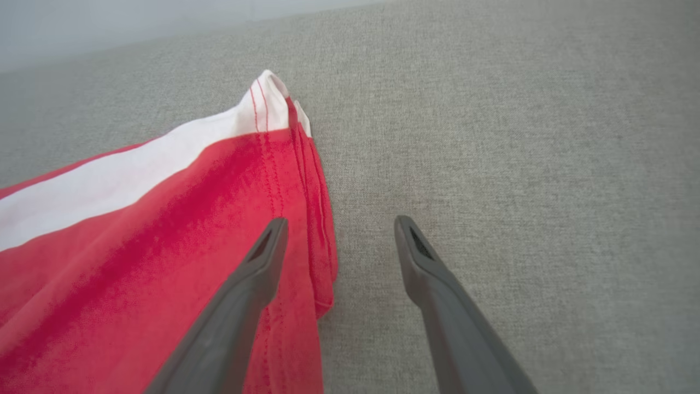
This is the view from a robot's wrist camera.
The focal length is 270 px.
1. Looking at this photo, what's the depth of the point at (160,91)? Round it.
8 in
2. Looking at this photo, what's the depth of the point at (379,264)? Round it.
5 in
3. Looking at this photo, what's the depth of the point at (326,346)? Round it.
5 in
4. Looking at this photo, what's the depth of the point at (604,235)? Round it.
5 in
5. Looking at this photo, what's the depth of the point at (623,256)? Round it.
4 in
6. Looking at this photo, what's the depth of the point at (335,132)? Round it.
6 in
